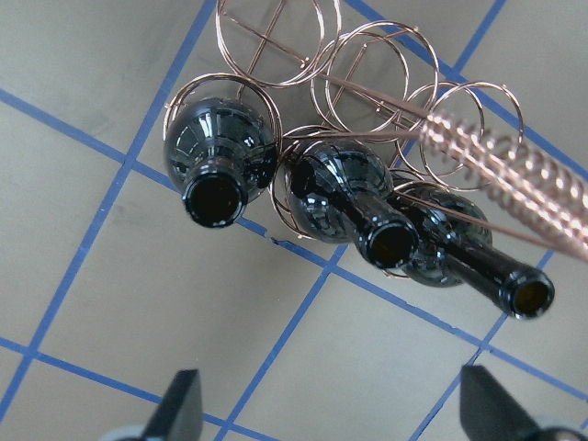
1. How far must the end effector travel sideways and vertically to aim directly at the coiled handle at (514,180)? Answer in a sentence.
Translate 11.0 cm to the right and 7.4 cm up.
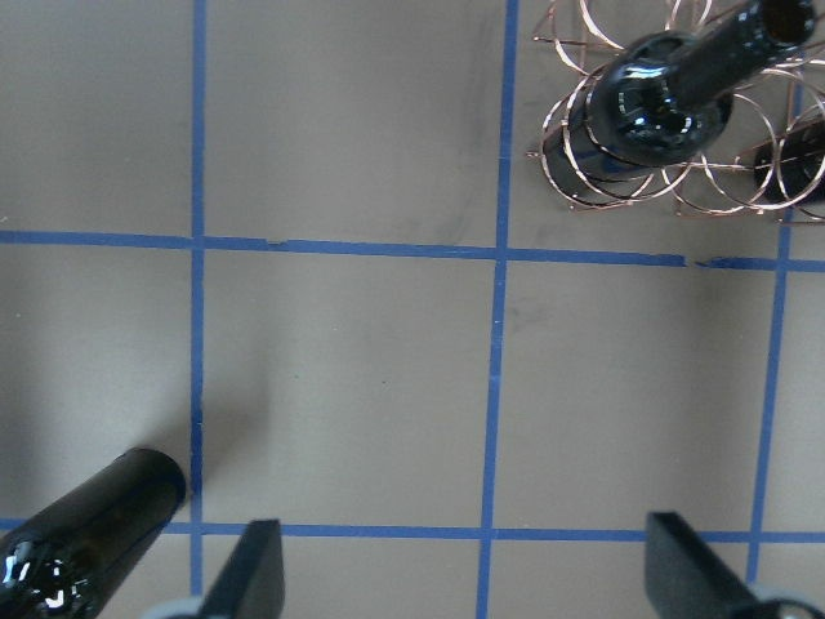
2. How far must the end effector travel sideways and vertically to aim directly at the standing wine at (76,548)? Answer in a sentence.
Translate 20.8 cm to the left and 9.6 cm down.
